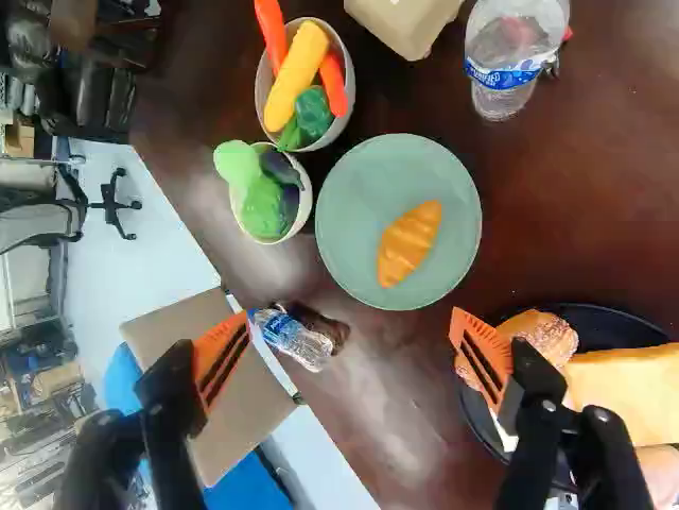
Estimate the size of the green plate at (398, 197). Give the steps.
Real size ~ 25.3 cm
Opposite edges: (398, 134), (398, 309)
Apparent size = 309 - 134 = 175 px
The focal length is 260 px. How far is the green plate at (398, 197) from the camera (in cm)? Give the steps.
Depth = focal length * real size / apparent size = 260 * 25.3 / 175 = 37.6 cm
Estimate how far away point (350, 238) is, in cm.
42.2
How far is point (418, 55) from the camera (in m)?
0.32
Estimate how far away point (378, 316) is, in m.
0.43
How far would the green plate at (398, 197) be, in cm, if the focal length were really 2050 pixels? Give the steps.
Depth = focal length * real size / apparent size = 2050 * 25.3 / 175 = 296.4 cm
